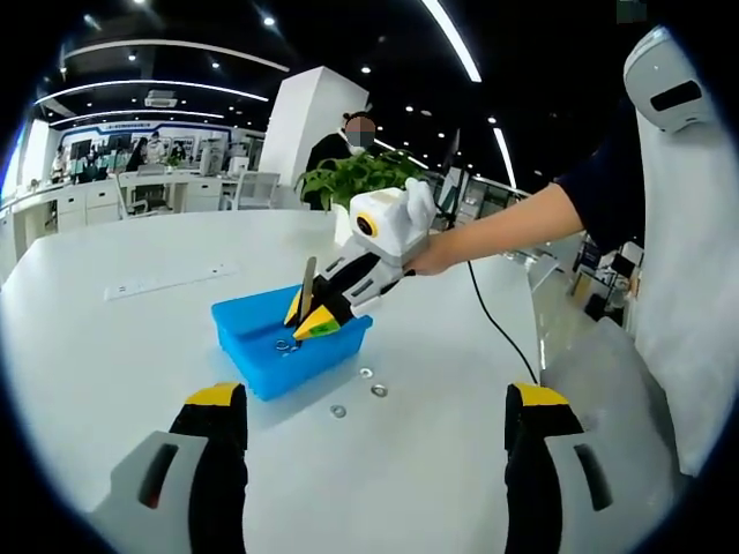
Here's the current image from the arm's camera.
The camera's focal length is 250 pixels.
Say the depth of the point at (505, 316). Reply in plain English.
The distance between the camera and the point at (505, 316) comes out to 548 mm.
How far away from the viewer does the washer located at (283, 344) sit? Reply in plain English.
The range from the camera to the washer located at (283, 344) is 285 mm.
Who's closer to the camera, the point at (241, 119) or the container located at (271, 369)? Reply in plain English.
Between the point at (241, 119) and the container located at (271, 369), the one closer to the camera is the container located at (271, 369).
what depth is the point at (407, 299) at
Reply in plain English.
The depth of the point at (407, 299) is 510 mm.
